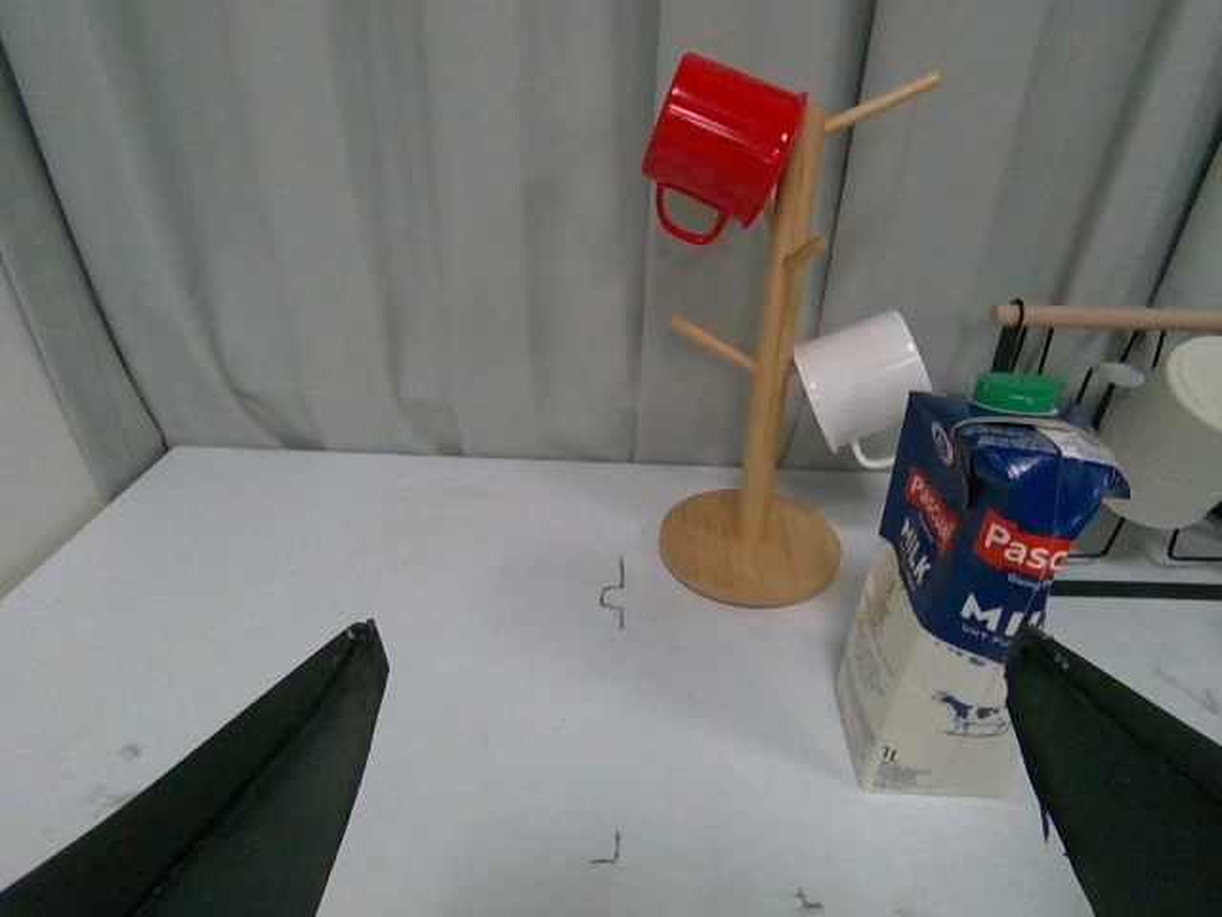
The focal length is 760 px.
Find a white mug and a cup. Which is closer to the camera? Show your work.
White mug: at (1165, 430), depth ~ 42.7 cm
Cup: at (728, 125), depth ~ 37.0 cm
Compare the depths: 37.0 < 42.7
Closer to the camera: cup
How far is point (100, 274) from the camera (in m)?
0.547
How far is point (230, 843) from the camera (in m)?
0.067
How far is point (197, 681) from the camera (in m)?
0.431
